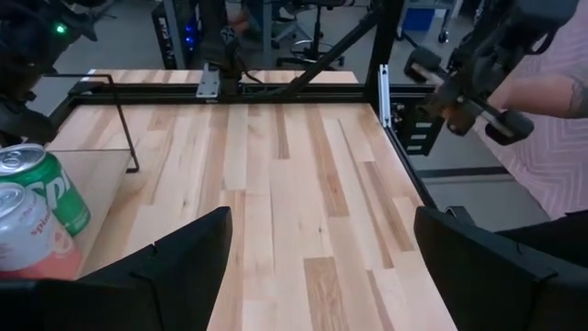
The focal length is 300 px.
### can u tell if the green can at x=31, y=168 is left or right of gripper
left

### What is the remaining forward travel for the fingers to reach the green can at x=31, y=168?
0.199 meters in the pointing direction.

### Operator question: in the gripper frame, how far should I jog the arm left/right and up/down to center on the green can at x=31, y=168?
It's 0.295 meters left and 0.053 meters down.

